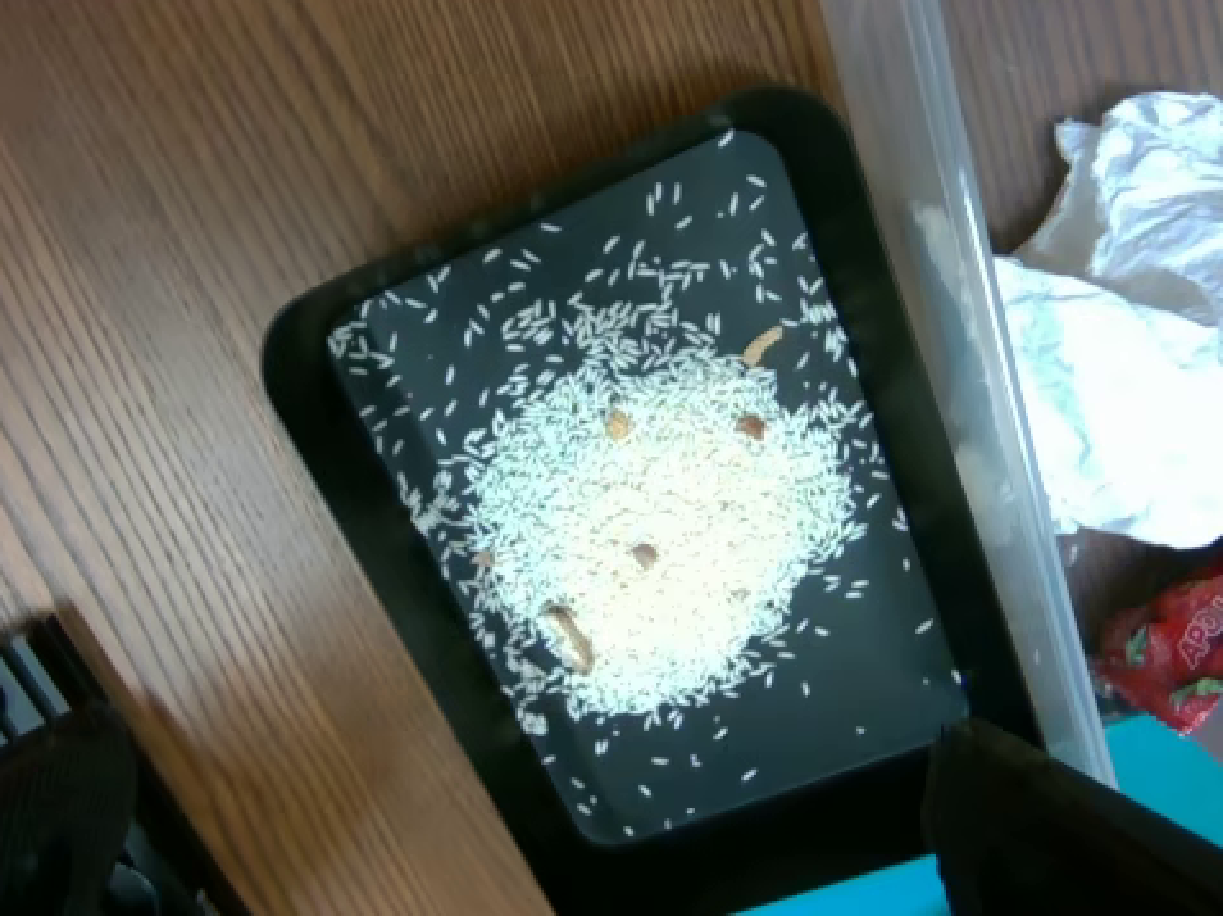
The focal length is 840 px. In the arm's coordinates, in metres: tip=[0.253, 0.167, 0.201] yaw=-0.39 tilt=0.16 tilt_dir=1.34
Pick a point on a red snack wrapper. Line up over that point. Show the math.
Red snack wrapper: pixel (1183, 645)
Spot straight below the gripper: (547, 381)
Offset right in the picture ≈ 0.211 m
Offset up in the picture ≈ -0.076 m
Picture right, in the arm's axes = (cos(yaw), sin(yaw)) = (cos(-0.39), sin(-0.39)) = (0.925, -0.380)
Picture up, in the arm's axes = (-sin(yaw), cos(yaw)) = (0.380, 0.925)
Move = offset right * picture right + offset up * picture up = 0.211 * (0.925, -0.380) + (-0.076) * (0.380, 0.925) = (0.166, -0.150) m
New position = tip + move = (0.253, 0.167) + (0.166, -0.150) = (0.419, 0.017) m
Length of the move = sqrt(0.166^2 + (-0.150)^2) = 0.224 m
Already lined up (within 0.02 m)? 0.224 >= 0.02, so no
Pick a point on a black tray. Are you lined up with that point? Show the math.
Black tray: pixel (824, 830)
Spot straight below the gripper: (547, 381)
Offset right in the picture ≈ 0.113 m
Offset up in the picture ≈ -0.176 m
Picture right, in the arm's axes = (cos(yaw), sin(yaw)) = (cos(-0.39), sin(-0.39)) = (0.925, -0.380)
Picture up, in the arm's axes = (-sin(yaw), cos(yaw)) = (0.380, 0.925)
Move = offset right * picture right + offset up * picture up = 0.113 * (0.925, -0.380) + (-0.176) * (0.380, 0.925) = (0.038, -0.206) m
New position = tip + move = (0.253, 0.167) + (0.038, -0.206) = (0.291, -0.039) m
Length of the move = sqrt(0.038^2 + (-0.206)^2) = 0.209 m
Lined up (within 0.02 m)? 0.209 >= 0.02, so no
